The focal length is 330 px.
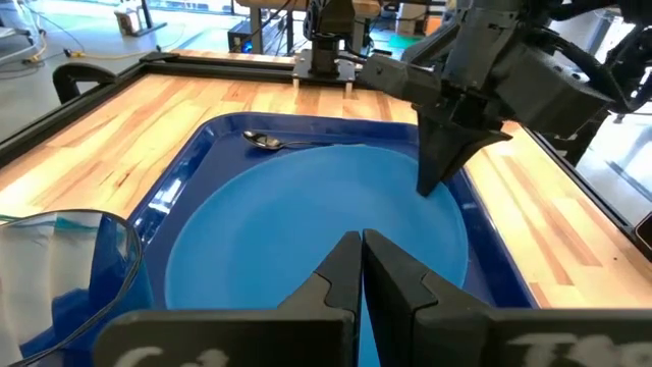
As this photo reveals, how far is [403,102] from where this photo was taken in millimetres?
634

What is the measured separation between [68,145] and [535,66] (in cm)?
53.2

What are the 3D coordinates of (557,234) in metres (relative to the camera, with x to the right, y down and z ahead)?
(0.249, 0.052, 0.357)

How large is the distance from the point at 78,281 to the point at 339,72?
0.593 metres

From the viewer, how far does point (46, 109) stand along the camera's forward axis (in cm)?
232.9

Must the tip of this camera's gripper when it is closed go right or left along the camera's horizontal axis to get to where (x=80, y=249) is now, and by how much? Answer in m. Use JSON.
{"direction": "left", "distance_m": 0.149}

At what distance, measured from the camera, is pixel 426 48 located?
0.632m

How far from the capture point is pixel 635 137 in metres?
2.696

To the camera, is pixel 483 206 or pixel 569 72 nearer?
pixel 569 72

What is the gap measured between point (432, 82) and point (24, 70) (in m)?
3.923

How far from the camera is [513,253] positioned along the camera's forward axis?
33.0cm

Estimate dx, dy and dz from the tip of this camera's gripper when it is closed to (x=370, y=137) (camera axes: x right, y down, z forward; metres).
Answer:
(0.052, -0.095, 0.387)

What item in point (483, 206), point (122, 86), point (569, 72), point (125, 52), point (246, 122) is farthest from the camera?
point (125, 52)

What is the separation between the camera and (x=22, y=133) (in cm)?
42.7

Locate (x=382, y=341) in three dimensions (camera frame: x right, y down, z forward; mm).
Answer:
(13, 38, 81)

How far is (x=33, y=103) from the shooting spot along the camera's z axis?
238.8 centimetres

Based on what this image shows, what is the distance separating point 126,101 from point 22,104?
2.637 metres

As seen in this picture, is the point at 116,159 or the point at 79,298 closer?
the point at 79,298

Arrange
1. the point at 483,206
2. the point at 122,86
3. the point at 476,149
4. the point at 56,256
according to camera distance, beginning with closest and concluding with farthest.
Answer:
the point at 56,256 < the point at 476,149 < the point at 483,206 < the point at 122,86

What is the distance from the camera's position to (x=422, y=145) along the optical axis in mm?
286

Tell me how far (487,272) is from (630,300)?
0.128 meters

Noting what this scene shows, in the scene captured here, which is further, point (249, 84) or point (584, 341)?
point (249, 84)

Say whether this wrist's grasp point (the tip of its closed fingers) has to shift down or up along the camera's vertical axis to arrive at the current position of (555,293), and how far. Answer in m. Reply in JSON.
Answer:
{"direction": "down", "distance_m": 0.076}

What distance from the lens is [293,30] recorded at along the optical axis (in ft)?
9.316

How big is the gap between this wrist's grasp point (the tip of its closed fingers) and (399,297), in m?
0.043

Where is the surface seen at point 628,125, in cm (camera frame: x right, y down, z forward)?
(260.7, -53.8, 285.1)
